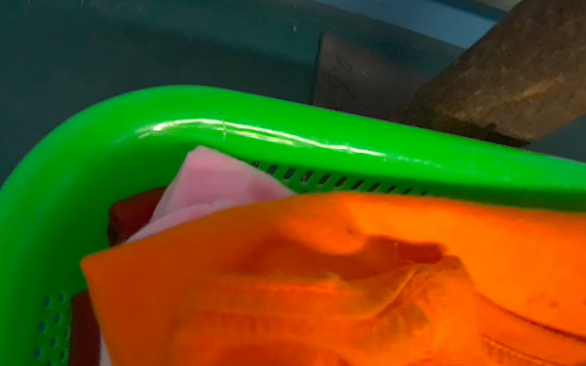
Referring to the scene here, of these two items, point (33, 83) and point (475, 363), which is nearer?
point (475, 363)

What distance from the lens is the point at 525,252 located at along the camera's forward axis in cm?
17.2

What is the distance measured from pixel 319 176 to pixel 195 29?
15.2 centimetres

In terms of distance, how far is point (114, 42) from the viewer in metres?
0.241

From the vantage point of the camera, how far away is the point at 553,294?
180 mm

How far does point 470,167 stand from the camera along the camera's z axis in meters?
0.191

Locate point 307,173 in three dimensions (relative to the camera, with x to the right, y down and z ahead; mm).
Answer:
(4, -3, 171)

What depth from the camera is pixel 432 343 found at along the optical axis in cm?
12.8

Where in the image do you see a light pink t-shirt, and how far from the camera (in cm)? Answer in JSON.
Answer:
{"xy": [218, 183], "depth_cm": 12.9}

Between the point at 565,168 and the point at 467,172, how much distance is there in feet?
0.162

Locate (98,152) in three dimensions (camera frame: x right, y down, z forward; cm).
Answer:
(-6.5, -0.9, 12.5)

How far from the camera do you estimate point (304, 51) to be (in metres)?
0.295

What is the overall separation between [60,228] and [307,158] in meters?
0.094

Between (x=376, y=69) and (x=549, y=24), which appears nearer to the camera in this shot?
(x=549, y=24)

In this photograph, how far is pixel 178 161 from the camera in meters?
0.144

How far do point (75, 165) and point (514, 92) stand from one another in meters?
0.179

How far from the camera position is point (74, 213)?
0.123 m

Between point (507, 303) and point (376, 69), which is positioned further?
point (376, 69)
